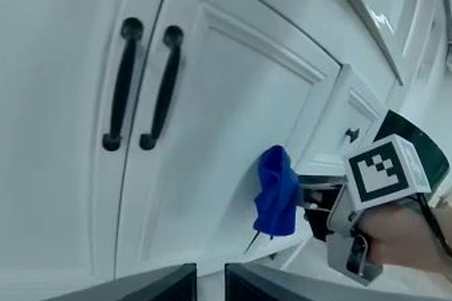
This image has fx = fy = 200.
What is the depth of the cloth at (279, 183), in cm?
32.2
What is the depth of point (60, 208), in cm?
19.9
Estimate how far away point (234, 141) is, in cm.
27.0
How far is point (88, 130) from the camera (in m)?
0.176
